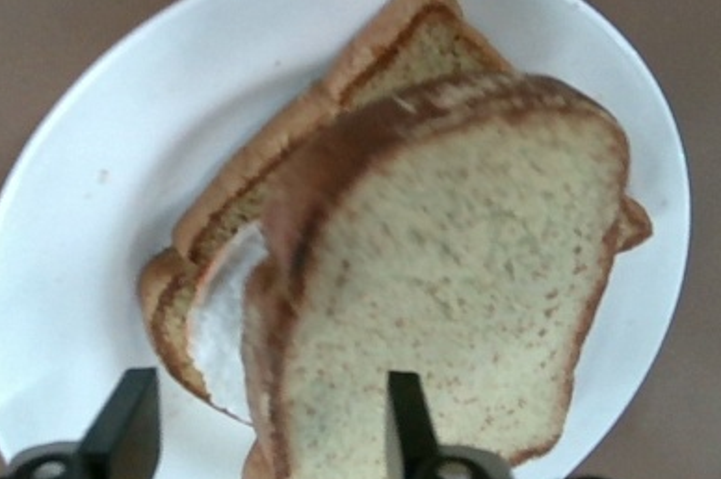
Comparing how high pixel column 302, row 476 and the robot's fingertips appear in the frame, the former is lower.
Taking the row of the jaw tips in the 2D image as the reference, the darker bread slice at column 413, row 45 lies above it.
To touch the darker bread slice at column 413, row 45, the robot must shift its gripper 3.4 centimeters to the right, 8.3 centimeters up and 2.7 centimeters forward.
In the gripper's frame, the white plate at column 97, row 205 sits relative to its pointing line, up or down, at 4.2 centimeters up.
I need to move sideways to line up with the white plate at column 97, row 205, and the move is 4.8 centimeters to the left.
